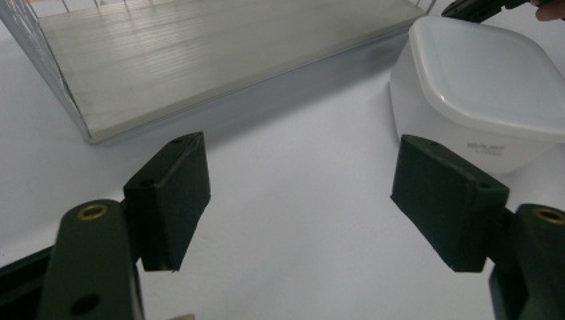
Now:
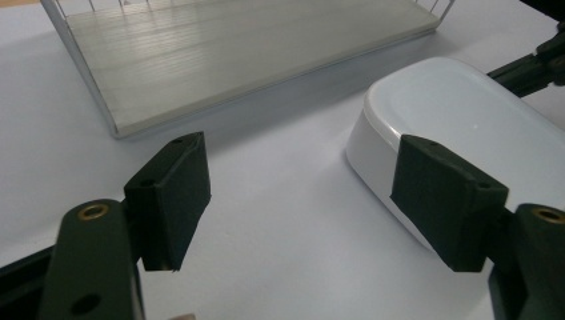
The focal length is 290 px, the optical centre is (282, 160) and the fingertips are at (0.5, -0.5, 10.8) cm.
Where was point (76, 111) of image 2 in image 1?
[48, 117]
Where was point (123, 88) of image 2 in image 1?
[97, 91]
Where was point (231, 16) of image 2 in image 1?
[212, 14]
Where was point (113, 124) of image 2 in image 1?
[86, 129]
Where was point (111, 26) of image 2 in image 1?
[86, 27]
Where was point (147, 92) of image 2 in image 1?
[122, 95]
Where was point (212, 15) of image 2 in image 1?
[193, 13]
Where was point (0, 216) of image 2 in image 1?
out of view
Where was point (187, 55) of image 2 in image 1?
[166, 55]
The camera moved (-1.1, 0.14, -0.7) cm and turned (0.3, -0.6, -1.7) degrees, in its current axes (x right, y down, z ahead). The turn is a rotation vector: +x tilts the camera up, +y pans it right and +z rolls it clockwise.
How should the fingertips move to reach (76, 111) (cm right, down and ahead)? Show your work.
Same point in image 1: (48, 117)
Lens distortion: small
With the camera's turn undone = (48, 117) rotated by (-0.3, 0.6, 1.7) degrees = (54, 112)
Parallax in x = 54 - 76 = -22 px
Pixels from centre = 54 - 282 = -228 px
Depth = (focal length * move right - pixels from centre * move ahead) / parallax = (290 * (-1.1) - (-228) * (-0.7)) / (-22) = (-319 - 159.6) / (-22) = -478.6 / (-22) = 21.8 cm
Right of the camera: about -15.7 cm
Down from the camera: about -3.7 cm
Offset = (right, down, depth) - fingertips = (-15.7, -3.7, 21.8) - (0.5, -0.5, 10.8) = (-16.2, -3.2, 11.0) cm
Would closing now pinch that exact spot? no
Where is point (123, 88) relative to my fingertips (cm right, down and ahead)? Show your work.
Same point in image 1: (97, 91)
Lens distortion: small
With the camera's turn undone = (97, 91) rotated by (-0.3, 0.6, 1.7) degrees = (104, 88)
Parallax in x = 104 - 123 = -19 px
Pixels from centre = 104 - 282 = -178 px
Depth = (focal length * move right - pixels from centre * move ahead) / parallax = (290 * (-1.1) - (-178) * (-0.7)) / (-19) = (-319 - 124.6) / (-19) = -443.6 / (-19) = 23.3 cm
Right of the camera: about -12.9 cm
Down from the camera: about -5.8 cm
Offset = (right, down, depth) - fingertips = (-12.9, -5.8, 23.3) - (0.5, -0.5, 10.8) = (-13.4, -5.3, 12.5) cm
Would closing now pinch that exact spot? no
